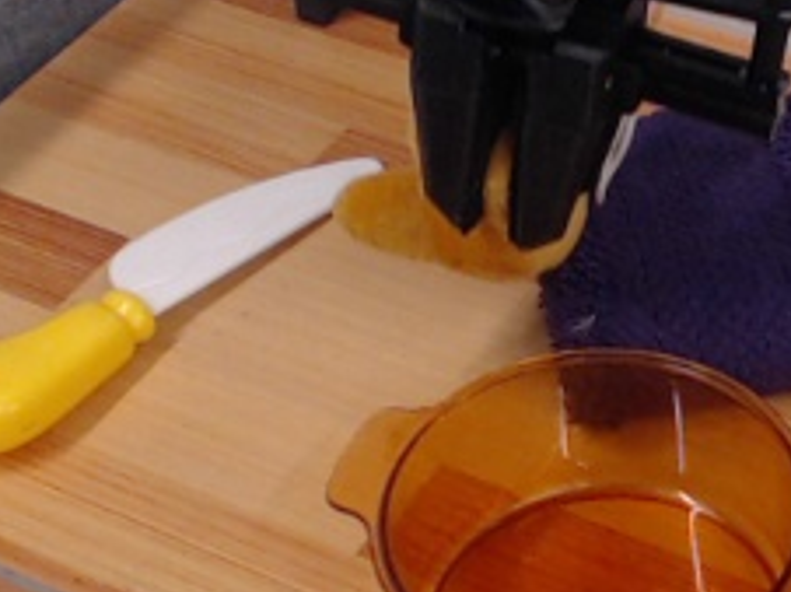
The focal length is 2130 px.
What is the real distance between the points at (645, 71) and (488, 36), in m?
0.030
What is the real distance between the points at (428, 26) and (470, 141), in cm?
2.9
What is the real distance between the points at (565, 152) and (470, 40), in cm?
2.8
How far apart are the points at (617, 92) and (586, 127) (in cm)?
1.0
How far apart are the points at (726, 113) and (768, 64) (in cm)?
1.3
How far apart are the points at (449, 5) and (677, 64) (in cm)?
4.4
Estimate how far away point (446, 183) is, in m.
0.421
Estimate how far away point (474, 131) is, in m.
0.418
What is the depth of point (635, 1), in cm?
39.8
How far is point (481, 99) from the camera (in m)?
0.415
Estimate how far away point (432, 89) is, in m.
0.406
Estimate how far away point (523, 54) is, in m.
0.406
